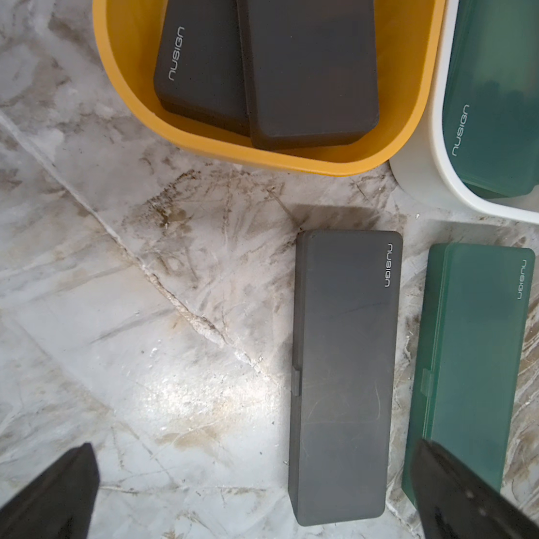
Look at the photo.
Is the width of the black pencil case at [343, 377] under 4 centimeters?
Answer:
No.
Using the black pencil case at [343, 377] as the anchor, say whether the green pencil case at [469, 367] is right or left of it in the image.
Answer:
Right.
